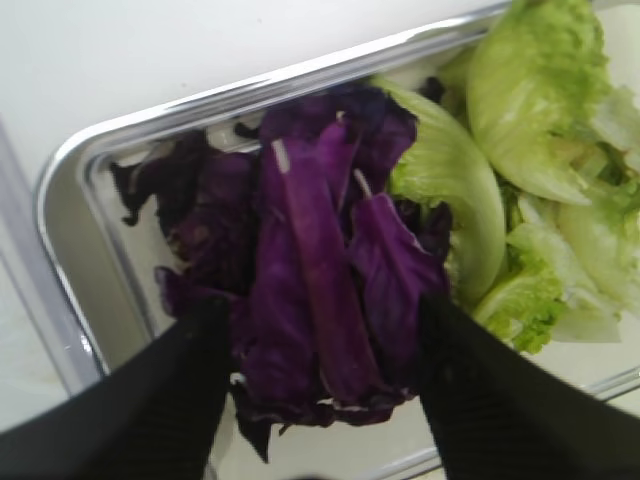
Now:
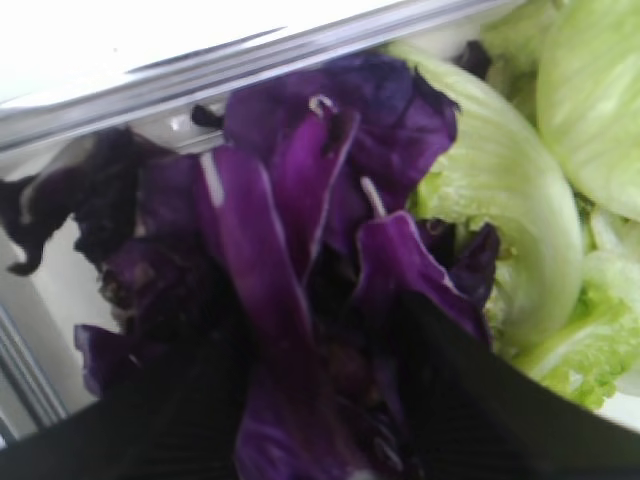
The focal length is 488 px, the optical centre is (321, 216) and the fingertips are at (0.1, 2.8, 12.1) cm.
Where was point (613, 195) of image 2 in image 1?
[525, 179]
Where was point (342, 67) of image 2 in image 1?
[339, 93]
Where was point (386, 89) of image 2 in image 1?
[368, 107]
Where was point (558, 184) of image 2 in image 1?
[485, 170]
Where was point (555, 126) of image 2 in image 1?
[480, 130]
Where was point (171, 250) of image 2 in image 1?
[221, 215]
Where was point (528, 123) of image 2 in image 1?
[465, 130]
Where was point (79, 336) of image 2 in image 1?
[158, 274]
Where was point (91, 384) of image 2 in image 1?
[167, 306]
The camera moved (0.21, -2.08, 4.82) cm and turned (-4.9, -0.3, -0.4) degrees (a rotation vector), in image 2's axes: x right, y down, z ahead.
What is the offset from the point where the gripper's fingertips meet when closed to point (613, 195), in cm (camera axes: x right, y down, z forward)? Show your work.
Match in image 1: (525, 179)
Lens distortion: small
Corrected for the turn = (525, 179) rotated by (4.9, 0.3, 0.4) degrees = (530, 138)
Disparity in x = 530 − 613 = -83 px
Pixels from centre = 530 − 321 = 209 px
Depth = (focal length × move right − pixels from centre × move ahead) ÷ disparity = (488 × 0.21 − 209 × 4.82) ÷ (-83) = (102.48 − 1007.38) ÷ (-83) = -904.9 ÷ (-83) = 10.9 cm
Right of the camera = (x − centre x) × depth ÷ focal length = (613 − 321) × 10.9 ÷ 488 = 6.5 cm
Down from the camera = (y − centre y) × depth ÷ focal length = (195 − 216) × 10.9 ÷ 488 = -0.5 cm
From the fingertips = (right, down, depth) − fingertips = (6.5, -0.5, 10.9) − (0.1, 2.8, 12.1) = (6.4, -3.3, -1.2) cm
Between the fingers? no
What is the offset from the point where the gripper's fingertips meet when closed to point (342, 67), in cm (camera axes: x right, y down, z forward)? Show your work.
Match in image 1: (339, 93)
Lens distortion: small
Corrected for the turn = (339, 93) rotated by (4.9, 0.3, 0.4) degrees = (343, 48)
Disparity in y = 48 − 67 = -19 px
Pixels from centre = 48 − 216 = -168 px
Depth = (focal length × move down − pixels from centre × move ahead) ÷ disparity = (488 × (-2.08) − (-168) × 4.82) ÷ (-19) = (-1015.04 − (-809.76)) ÷ (-19) = -205.28 ÷ (-19) = 10.8 cm
Right of the camera = (x − centre x) × depth ÷ focal length = (342 − 321) × 10.8 ÷ 488 = 0.5 cm
Down from the camera = (y − centre y) × depth ÷ focal length = (67 − 216) × 10.8 ÷ 488 = -3.3 cm
From the fingertips = (right, down, depth) − fingertips = (0.5, -3.3, 10.8) − (0.1, 2.8, 12.1) = (0.4, -6.1, -1.3) cm
Between the fingers? no
